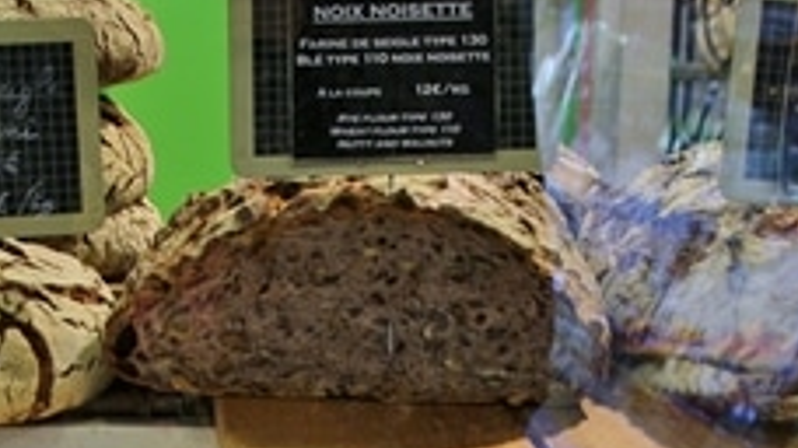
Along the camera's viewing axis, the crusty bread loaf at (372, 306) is 119 cm out.
